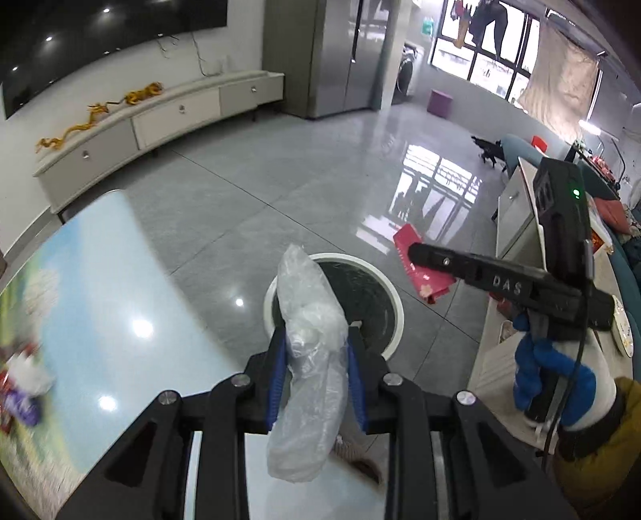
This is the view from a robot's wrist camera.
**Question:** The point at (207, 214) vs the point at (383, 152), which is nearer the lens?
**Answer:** the point at (207, 214)

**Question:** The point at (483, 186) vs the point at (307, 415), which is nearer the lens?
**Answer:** the point at (307, 415)

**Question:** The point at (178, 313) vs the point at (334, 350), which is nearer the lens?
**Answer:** the point at (334, 350)

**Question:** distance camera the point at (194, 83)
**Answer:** 45.0 inches

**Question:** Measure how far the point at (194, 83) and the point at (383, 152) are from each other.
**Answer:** 54.2 inches

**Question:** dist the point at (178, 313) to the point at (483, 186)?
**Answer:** 75.1 inches

